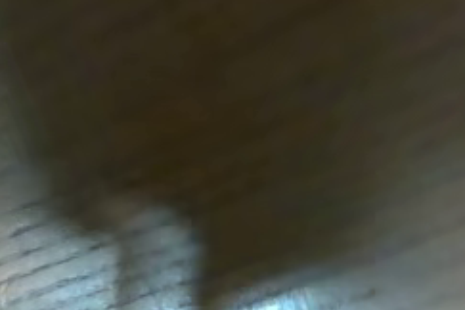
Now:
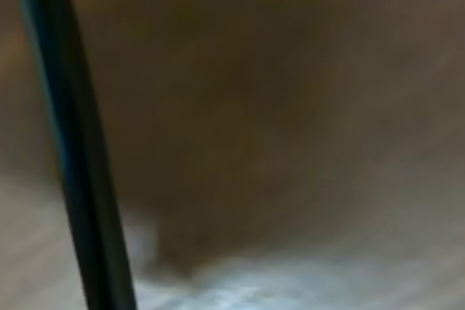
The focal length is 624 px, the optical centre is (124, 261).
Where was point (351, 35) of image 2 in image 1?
out of view
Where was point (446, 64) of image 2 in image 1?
out of view
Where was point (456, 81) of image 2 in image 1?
out of view
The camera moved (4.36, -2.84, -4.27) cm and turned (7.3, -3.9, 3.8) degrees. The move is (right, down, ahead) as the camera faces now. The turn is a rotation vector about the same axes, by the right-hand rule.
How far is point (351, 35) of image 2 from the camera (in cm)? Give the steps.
Match in image 1: out of view, so can't triangulate
Depth by eye ≈ 10.1 cm
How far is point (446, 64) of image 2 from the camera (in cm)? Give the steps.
Match in image 1: out of view, so can't triangulate
Depth by eye ≈ 10.0 cm
